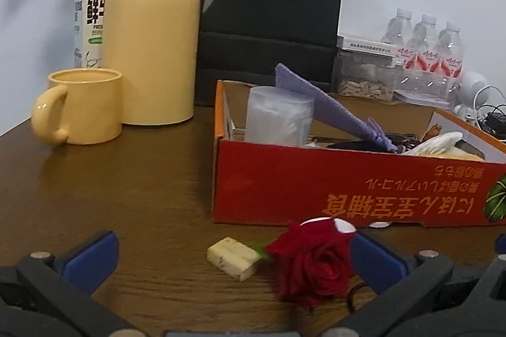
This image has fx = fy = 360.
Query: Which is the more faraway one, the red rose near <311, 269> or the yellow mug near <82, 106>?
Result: It would be the yellow mug.
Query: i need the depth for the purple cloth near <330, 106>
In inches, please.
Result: Depth: 13.5 inches.
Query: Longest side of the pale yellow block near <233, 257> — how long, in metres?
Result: close to 0.034 metres
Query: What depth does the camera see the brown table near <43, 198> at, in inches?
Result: About 11.2 inches.
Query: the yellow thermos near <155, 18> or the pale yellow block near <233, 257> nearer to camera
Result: The nearer one is the pale yellow block.
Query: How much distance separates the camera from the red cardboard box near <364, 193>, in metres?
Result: It's about 0.273 metres away.
